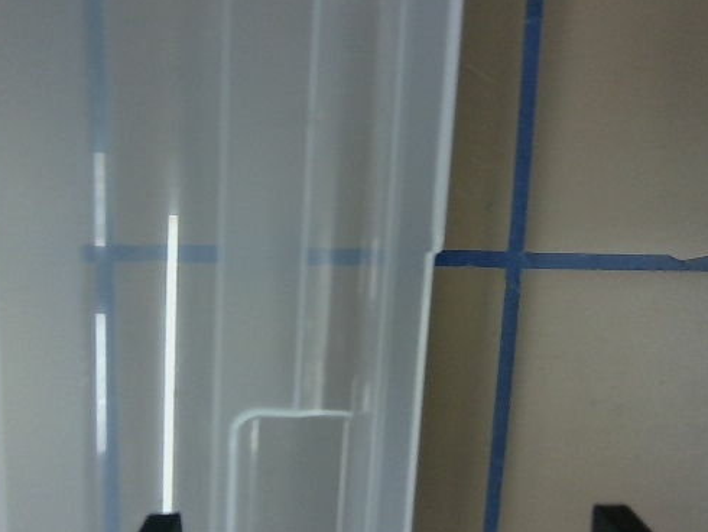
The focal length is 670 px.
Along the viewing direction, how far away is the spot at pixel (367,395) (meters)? 0.404 m from the camera.
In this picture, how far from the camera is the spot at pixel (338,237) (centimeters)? Roughly 38.2 cm.
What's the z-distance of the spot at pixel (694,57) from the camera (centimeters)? 40.2 cm from the camera.
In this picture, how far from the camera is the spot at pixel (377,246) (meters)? Maybe 0.387 m.
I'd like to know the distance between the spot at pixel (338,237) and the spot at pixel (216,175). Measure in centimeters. About 7.6 cm apart.
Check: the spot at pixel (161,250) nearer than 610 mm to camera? Yep
